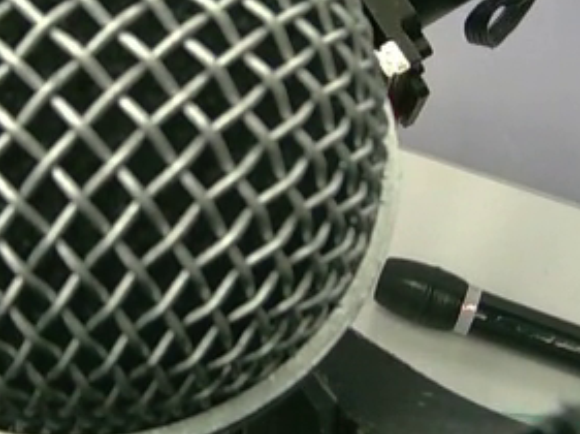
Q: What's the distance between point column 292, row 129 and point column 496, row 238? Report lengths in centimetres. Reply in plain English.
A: I get 65.3 centimetres.
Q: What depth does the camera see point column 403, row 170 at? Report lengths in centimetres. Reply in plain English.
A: 75.6 centimetres from the camera.
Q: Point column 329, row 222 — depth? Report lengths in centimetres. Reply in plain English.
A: Approximately 7.7 centimetres.
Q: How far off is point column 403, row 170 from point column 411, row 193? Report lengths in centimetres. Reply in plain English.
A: About 3.0 centimetres apart.
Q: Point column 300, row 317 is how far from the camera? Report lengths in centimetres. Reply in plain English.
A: Point column 300, row 317 sits about 7.8 centimetres away.
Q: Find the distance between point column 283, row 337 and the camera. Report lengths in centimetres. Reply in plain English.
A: About 7.8 centimetres from the camera.
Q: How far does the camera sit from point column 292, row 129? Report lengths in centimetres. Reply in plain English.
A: Estimated at 7.1 centimetres.
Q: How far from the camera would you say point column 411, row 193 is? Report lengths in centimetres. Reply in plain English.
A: Maybe 73.5 centimetres.
